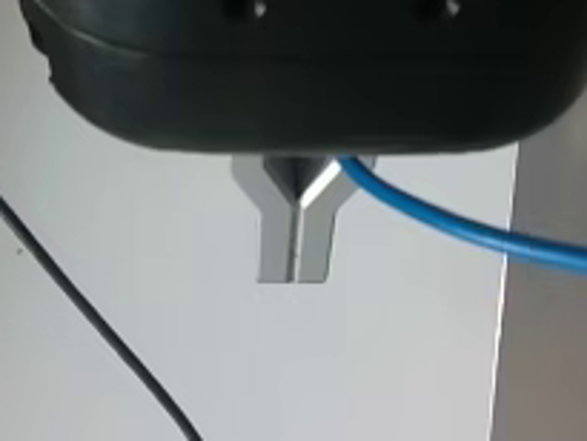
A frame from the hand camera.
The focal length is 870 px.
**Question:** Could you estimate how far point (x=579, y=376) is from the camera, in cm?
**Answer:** About 35.3 cm

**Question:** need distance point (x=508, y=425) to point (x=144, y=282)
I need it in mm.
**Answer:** About 777 mm

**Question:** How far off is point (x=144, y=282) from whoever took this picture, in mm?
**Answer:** About 1082 mm

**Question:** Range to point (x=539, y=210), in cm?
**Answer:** About 39.1 cm

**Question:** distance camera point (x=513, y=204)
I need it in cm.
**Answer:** About 39.9 cm

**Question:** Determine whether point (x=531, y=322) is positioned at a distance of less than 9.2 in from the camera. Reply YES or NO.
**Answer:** NO

